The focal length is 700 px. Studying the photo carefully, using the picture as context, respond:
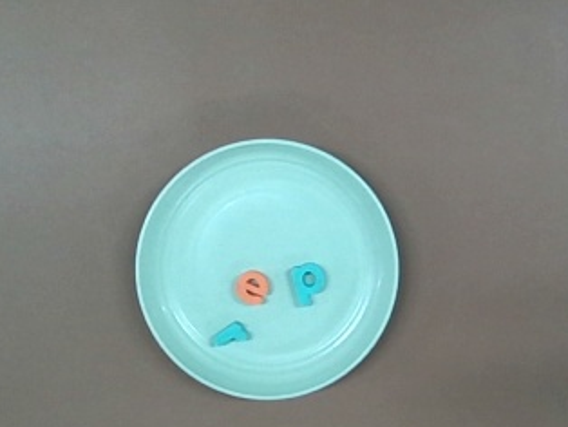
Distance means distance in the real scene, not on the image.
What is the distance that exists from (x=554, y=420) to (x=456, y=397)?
0.273ft

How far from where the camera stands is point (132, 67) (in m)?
0.555

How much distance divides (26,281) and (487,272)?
14.42 inches

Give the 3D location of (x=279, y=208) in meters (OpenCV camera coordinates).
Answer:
(-0.003, -0.004, 0.549)

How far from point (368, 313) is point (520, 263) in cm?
12.9

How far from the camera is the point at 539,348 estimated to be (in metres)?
0.550

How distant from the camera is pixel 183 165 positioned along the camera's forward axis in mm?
557

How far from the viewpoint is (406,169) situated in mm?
548

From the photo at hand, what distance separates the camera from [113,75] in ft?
1.824

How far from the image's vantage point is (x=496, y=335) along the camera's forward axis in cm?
55.2

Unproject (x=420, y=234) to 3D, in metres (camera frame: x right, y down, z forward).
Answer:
(0.109, 0.016, 0.550)

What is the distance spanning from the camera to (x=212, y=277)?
555 mm

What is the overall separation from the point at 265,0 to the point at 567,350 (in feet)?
1.206

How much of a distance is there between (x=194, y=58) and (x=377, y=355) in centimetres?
27.5

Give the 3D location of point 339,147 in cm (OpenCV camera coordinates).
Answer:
(4.4, -5.2, 55.0)

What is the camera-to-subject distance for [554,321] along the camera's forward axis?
549mm

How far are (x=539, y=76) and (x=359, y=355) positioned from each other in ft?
0.854

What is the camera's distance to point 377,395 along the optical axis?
1.835ft
